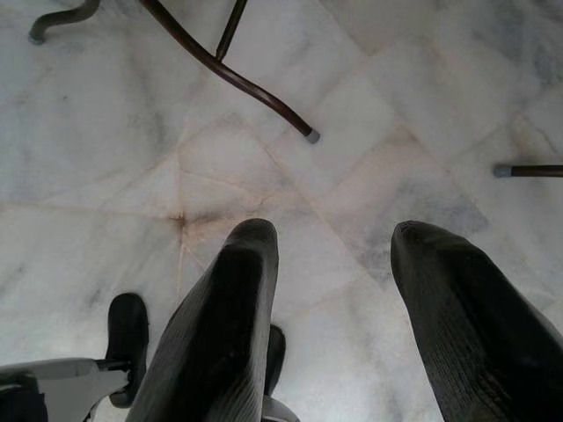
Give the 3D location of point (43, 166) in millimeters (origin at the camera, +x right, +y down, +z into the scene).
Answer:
(-483, -80, 713)

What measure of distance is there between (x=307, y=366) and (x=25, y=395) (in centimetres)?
44.0

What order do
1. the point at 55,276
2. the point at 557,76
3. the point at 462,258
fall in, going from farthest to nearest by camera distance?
1. the point at 557,76
2. the point at 55,276
3. the point at 462,258

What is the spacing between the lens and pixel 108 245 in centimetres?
69.1

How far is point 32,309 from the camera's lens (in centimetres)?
67.6

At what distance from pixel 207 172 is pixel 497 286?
0.681 metres

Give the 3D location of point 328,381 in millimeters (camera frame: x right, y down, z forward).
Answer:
(88, 330, 657)

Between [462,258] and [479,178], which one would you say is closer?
[462,258]

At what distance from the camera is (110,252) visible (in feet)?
2.263

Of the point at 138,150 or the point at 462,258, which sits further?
the point at 138,150

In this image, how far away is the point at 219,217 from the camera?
0.702 metres

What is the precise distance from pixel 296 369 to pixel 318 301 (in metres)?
0.132

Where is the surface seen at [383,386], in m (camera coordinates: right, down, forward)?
(0.191, 0.338, 0.656)

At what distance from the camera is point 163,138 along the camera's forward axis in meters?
0.720

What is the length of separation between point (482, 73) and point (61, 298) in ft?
3.273

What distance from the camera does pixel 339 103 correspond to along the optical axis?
0.728m

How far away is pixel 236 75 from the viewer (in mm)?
618

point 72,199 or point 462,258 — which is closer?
point 462,258

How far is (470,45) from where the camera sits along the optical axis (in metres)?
0.800

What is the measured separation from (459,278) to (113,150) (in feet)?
2.502

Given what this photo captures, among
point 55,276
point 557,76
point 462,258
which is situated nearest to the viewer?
point 462,258

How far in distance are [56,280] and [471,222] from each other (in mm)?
826

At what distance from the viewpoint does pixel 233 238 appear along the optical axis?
0.089m
